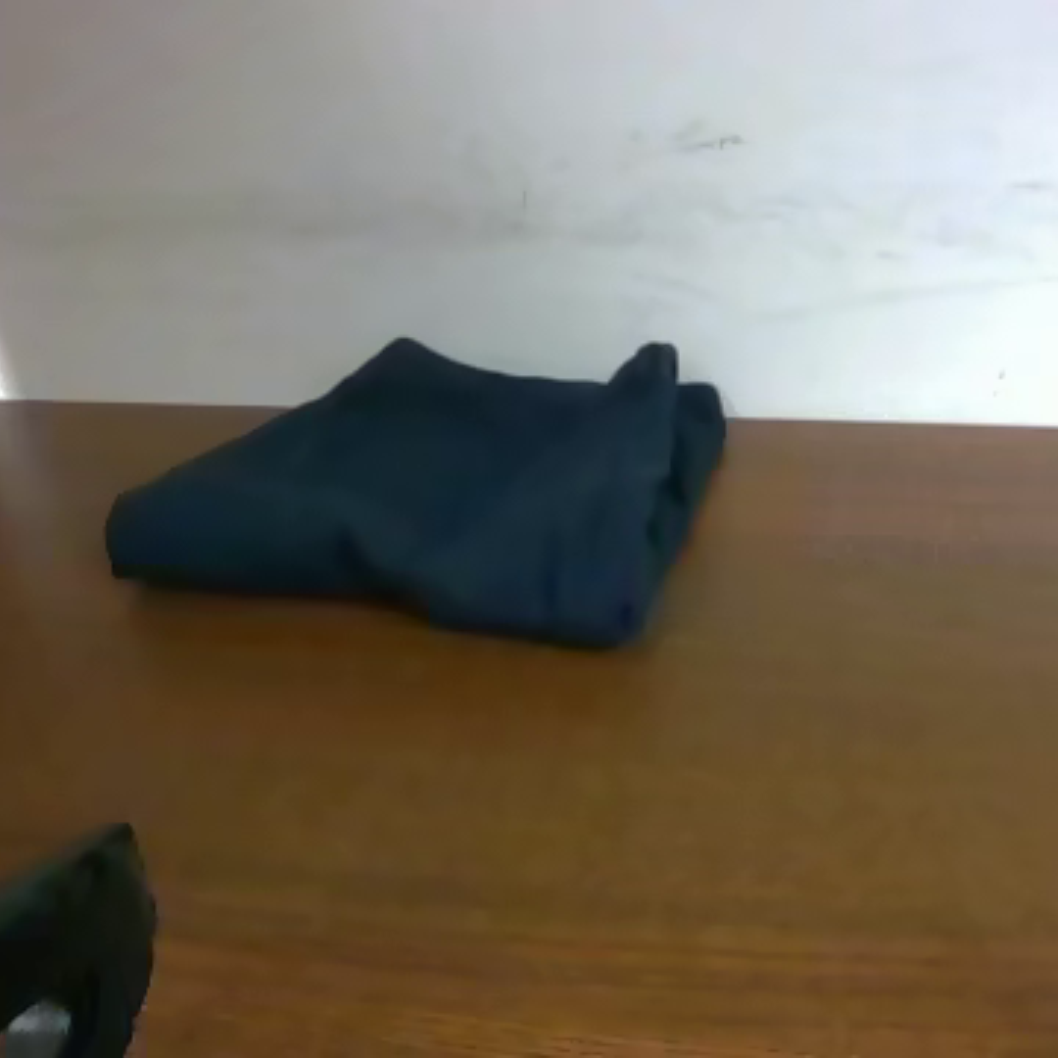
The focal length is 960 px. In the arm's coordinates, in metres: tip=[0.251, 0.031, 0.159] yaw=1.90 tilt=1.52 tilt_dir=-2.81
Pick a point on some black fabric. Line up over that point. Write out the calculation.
Black fabric: pixel (471, 495)
Where the gripper would land: below the image
Error right in the image ≈ -0.076 m
Error up in the image ≈ 0.356 m
Image right, in the arm's axes = (cos(yaw), sin(yaw)) = (cos(1.90), sin(1.90)) = (-0.323, 0.946)
Image up, in the arm's axes = (-sin(yaw), cos(yaw)) = (-0.946, -0.323)
Move = error right * image right + error up * image up = -0.076 * (-0.323, 0.946) + 0.356 * (-0.946, -0.323) = (-0.312, -0.187) m
New position = tip + move = (0.251, 0.031) + (-0.312, -0.187) = (-0.061, -0.156) m
Distance to move = sqrt((-0.312)^2 + (-0.187)^2) = 0.364 m
Lined up before moving (within 0.02 m)? 0.364 >= 0.02, so no
